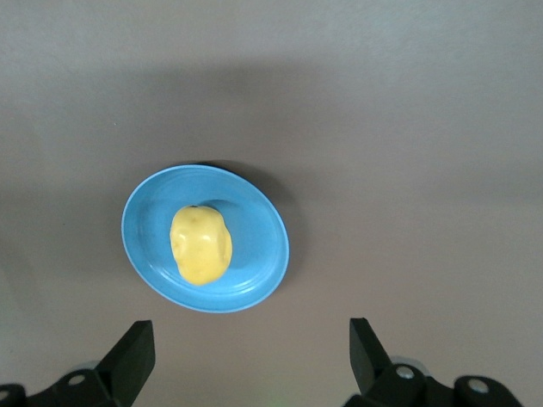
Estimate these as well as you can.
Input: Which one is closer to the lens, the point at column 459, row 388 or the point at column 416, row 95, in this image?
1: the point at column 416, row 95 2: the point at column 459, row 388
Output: 2
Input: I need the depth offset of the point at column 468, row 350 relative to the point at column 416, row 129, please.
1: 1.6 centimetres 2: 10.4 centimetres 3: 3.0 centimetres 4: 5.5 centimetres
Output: 2
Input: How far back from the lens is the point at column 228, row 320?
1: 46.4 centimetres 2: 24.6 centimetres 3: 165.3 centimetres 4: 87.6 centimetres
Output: 1
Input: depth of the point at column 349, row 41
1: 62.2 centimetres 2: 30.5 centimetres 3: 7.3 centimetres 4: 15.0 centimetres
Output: 2
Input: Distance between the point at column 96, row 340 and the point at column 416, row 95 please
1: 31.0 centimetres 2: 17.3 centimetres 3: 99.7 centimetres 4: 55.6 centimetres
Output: 4
